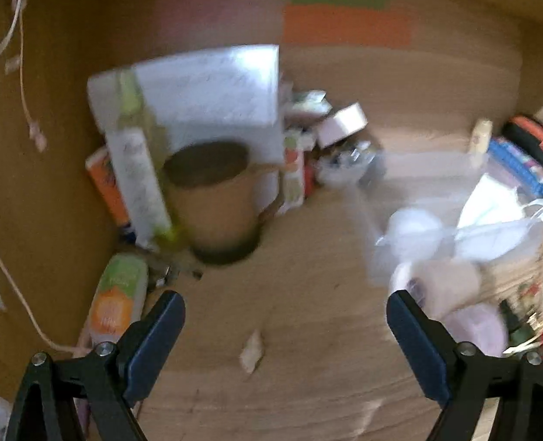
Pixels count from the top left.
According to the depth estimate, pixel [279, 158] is 312 millimeters from the camera.
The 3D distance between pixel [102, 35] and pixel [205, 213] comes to 324 millimeters.
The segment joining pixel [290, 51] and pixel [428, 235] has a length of 316 millimeters.
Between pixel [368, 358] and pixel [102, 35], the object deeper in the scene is pixel [102, 35].
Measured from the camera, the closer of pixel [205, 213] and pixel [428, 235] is pixel [428, 235].
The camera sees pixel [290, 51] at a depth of 338 millimeters.
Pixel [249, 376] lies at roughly 194 millimeters from the camera.
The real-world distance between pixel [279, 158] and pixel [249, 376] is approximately 237 millimeters.
